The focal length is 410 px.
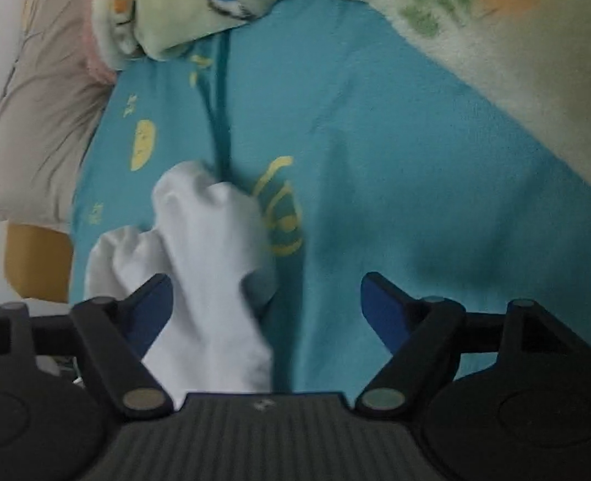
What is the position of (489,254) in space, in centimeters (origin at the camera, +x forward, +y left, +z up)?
(14.6, -7.5, -0.7)

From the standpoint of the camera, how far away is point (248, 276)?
22.1 cm

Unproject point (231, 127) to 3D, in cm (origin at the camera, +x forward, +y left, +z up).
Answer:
(32.0, 5.2, 9.1)

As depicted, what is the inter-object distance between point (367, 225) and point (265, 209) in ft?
0.293

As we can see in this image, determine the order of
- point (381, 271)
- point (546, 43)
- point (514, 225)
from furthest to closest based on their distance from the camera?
1. point (381, 271)
2. point (514, 225)
3. point (546, 43)

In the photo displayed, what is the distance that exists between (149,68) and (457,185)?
1.672 feet

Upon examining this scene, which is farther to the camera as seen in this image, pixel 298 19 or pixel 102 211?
pixel 102 211

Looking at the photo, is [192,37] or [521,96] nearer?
[521,96]

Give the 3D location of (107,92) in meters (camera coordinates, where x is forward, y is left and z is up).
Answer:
(0.735, 0.385, 0.294)

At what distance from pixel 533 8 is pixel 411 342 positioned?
3.24 inches

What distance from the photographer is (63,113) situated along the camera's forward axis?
71.2cm

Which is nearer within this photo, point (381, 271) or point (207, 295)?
point (381, 271)

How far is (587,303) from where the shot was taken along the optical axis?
11.1cm

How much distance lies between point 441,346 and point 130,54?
537mm

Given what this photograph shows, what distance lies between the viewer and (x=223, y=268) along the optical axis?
233 mm

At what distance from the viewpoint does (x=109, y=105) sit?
0.685 m

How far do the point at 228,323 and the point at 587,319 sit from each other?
17.9cm

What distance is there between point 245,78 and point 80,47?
611 millimetres

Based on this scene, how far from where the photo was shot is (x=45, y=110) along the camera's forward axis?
2.311 feet

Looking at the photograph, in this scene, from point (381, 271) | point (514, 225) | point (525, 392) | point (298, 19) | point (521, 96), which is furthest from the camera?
point (298, 19)

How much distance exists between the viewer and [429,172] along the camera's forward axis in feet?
0.558

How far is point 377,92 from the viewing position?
0.637 ft

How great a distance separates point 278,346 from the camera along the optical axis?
0.753ft
